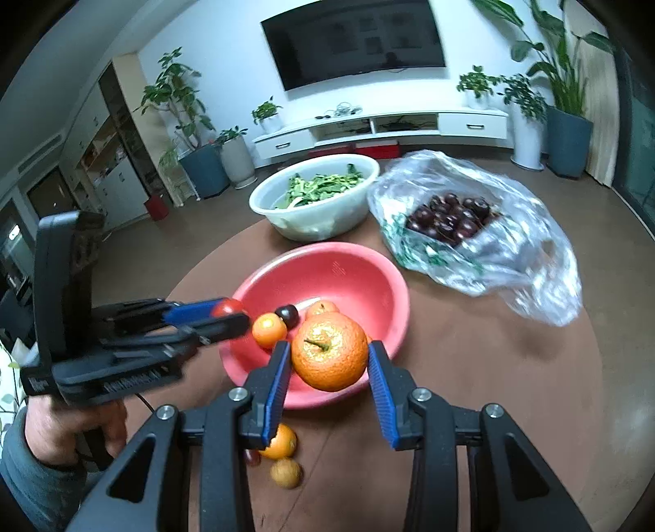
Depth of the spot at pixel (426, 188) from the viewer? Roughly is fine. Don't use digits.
Thirty-one centimetres.
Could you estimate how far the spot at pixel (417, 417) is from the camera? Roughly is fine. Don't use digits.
Seven centimetres.
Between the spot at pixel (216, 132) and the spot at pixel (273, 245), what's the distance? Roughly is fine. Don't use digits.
Two hundred thirty-four centimetres.
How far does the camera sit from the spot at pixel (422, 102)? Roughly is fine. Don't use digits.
One hundred fifty centimetres.
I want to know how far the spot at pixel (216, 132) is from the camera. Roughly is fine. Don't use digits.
One hundred ninety-nine centimetres.
